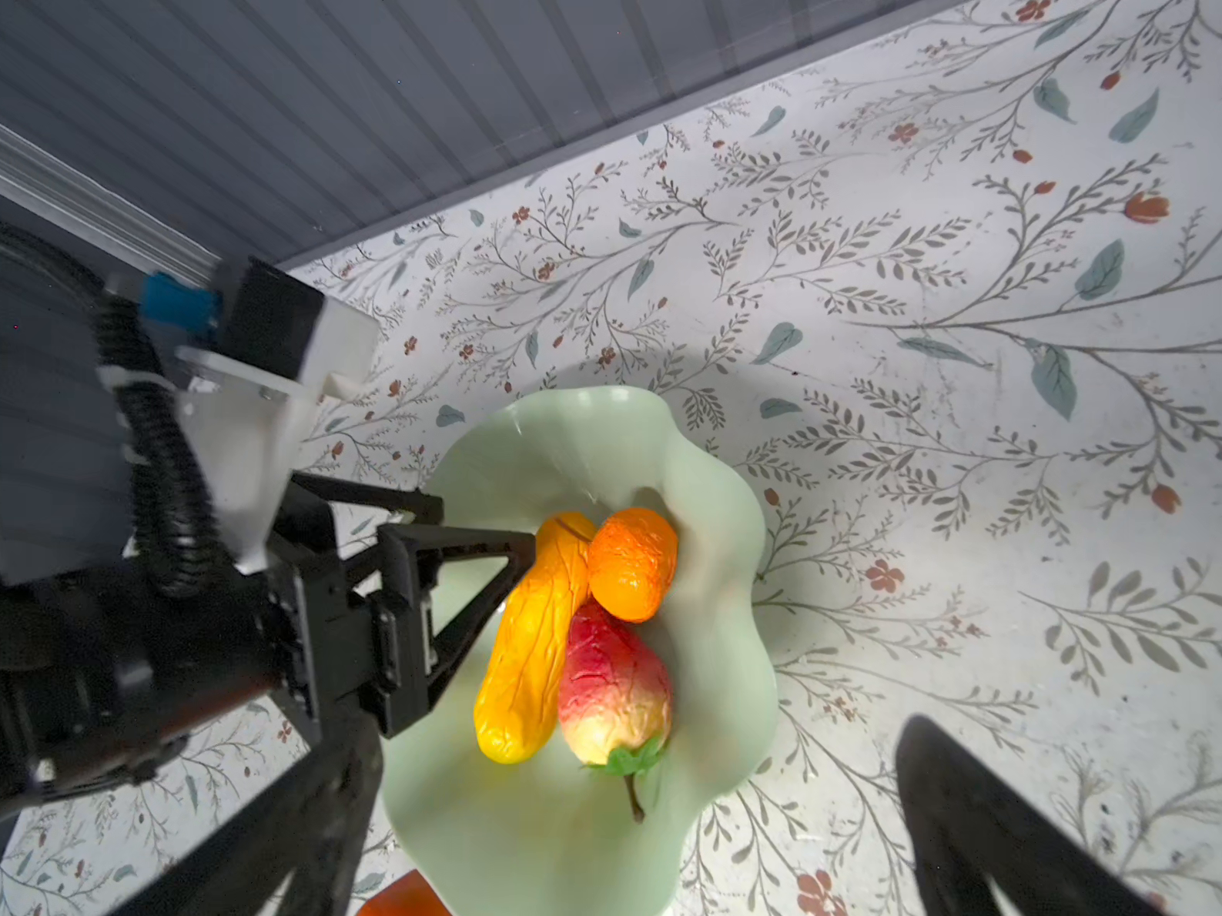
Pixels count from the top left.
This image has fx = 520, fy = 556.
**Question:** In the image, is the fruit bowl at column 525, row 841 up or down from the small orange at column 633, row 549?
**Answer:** Down.

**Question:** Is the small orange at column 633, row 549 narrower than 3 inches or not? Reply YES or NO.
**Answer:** YES.

